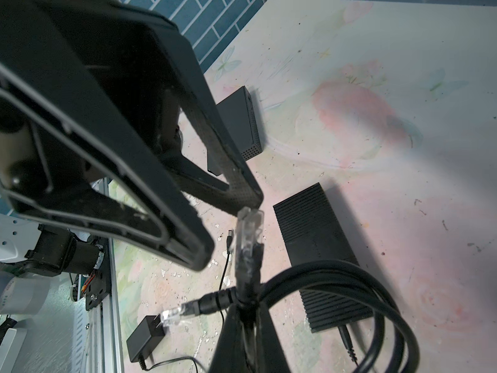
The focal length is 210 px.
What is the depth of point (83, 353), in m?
0.409
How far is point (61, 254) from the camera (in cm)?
41.5
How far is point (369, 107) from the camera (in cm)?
29.8
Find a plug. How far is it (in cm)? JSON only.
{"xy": [144, 339], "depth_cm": 30.9}
